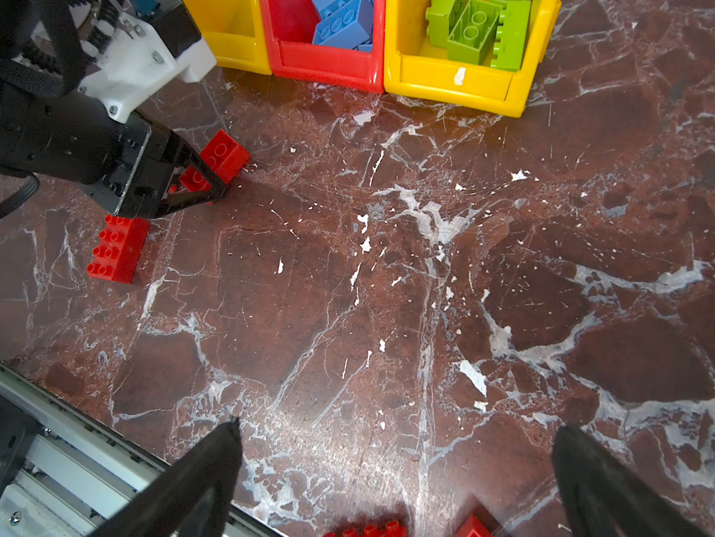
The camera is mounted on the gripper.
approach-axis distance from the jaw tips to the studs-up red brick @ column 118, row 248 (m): 0.227
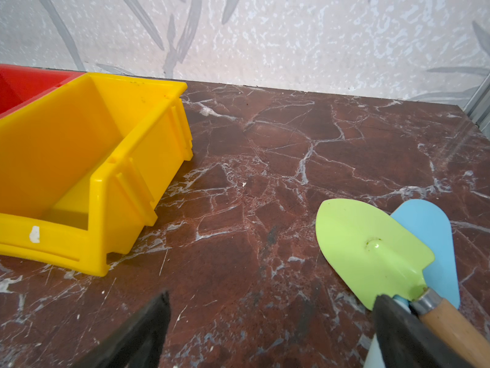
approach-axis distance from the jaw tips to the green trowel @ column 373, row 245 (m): 0.072
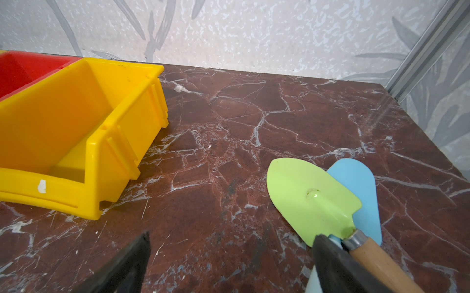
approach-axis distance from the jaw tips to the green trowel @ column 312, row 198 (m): 0.070
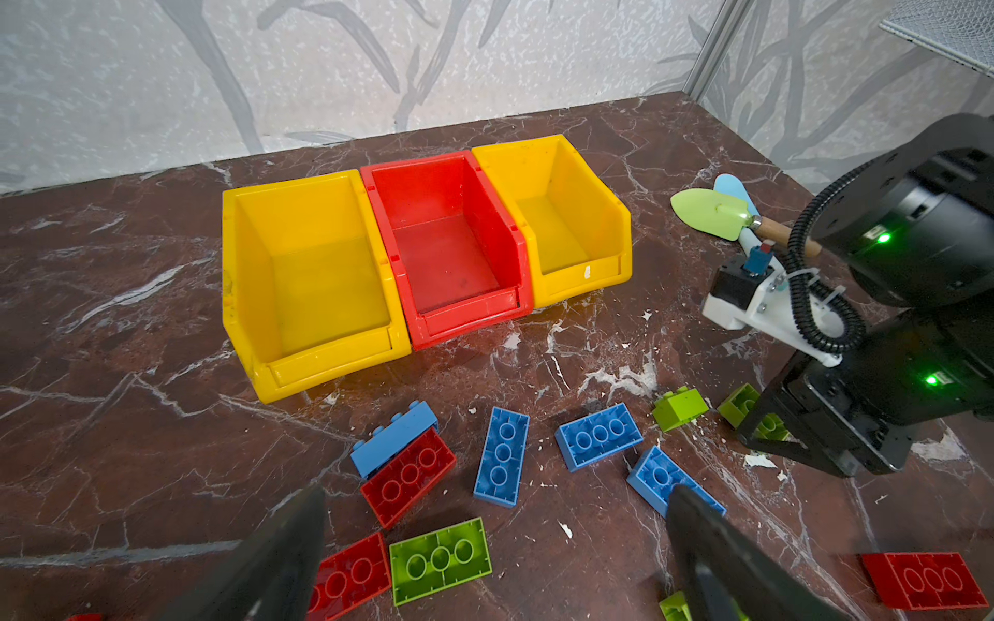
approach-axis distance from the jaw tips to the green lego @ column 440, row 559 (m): 0.079
